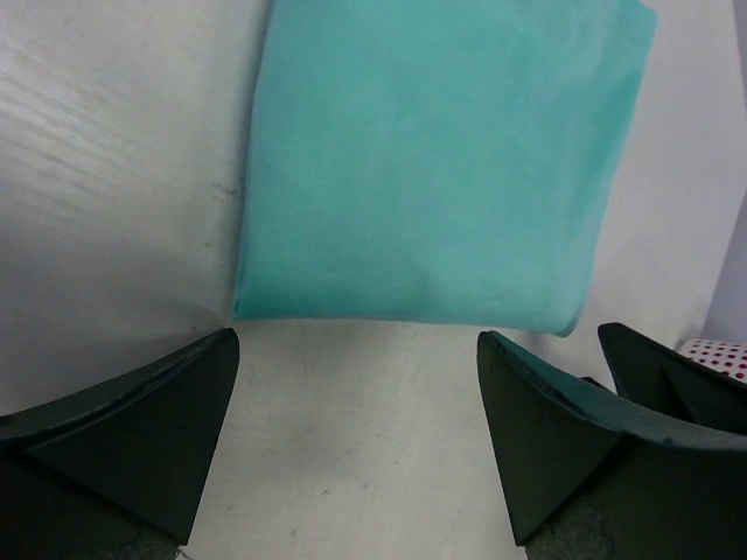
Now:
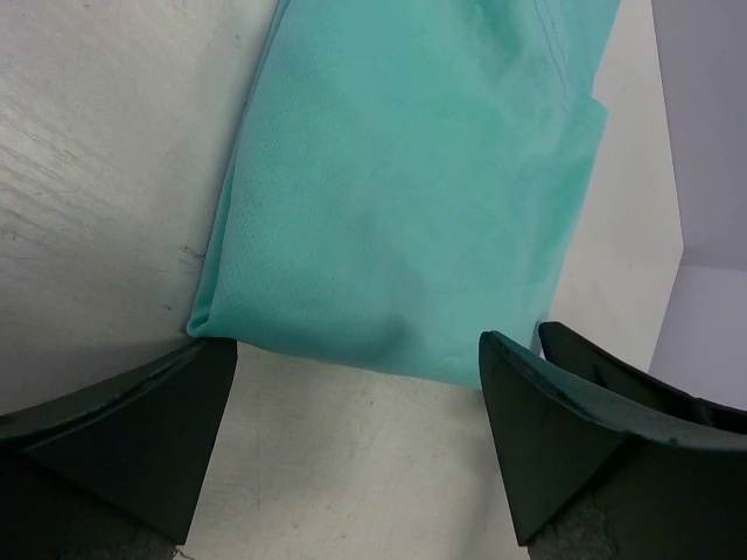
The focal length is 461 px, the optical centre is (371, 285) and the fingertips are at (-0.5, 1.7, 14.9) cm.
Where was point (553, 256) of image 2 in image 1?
[598, 185]
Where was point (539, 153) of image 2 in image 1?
[578, 75]
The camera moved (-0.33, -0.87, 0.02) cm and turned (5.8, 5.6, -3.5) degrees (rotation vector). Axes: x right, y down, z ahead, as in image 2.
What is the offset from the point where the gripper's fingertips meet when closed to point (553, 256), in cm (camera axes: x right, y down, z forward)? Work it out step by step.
Same point in image 1: (598, 185)
Lens distortion: small
Corrected for the turn = (598, 185) rotated by (-5.8, -5.6, 3.5) degrees = (545, 248)
Parallax in x = 545 - 553 = -8 px, too small to triangulate
Estimated depth ≈ 29.1 cm
Right of the camera = (x - centre x) · depth / focal length = (553 - 371) · 29.1 / 461 = 11.5 cm
Down from the camera = (y - centre y) · depth / focal length = (256 - 285) · 29.1 / 461 = -1.8 cm
From the fingertips = (right, down, depth) - fingertips = (11.5, -1.8, 29.1) - (-0.5, 1.7, 14.9) = (12.0, -3.5, 14.2) cm
Would the fingertips close on that exact spot? no
